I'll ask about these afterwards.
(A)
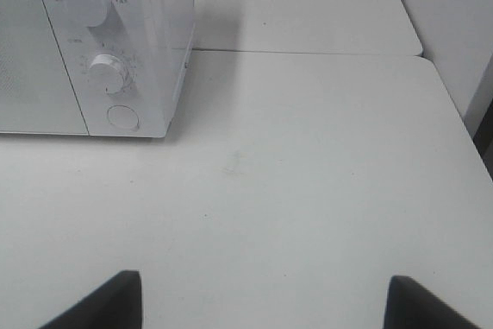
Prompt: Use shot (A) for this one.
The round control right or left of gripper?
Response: left

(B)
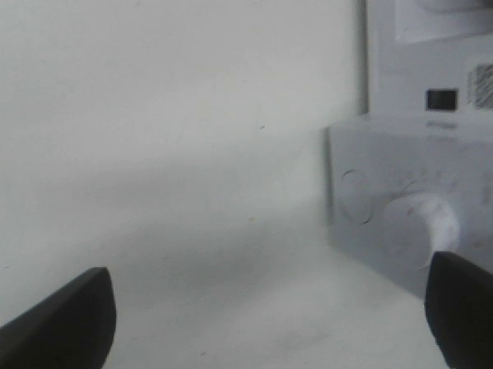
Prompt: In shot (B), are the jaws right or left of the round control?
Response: left

